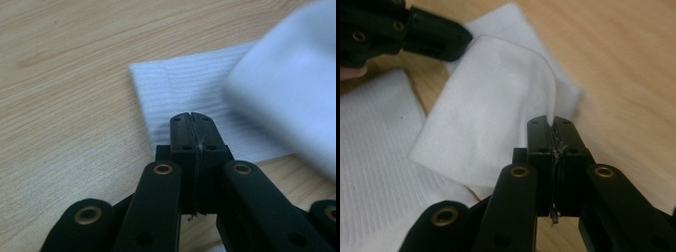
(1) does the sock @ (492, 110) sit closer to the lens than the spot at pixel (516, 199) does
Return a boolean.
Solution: false
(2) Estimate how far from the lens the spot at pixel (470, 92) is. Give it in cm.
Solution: 12.8 centimetres
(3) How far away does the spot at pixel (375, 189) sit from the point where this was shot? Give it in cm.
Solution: 14.5 centimetres
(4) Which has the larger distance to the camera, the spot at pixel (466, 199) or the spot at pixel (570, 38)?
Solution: the spot at pixel (570, 38)
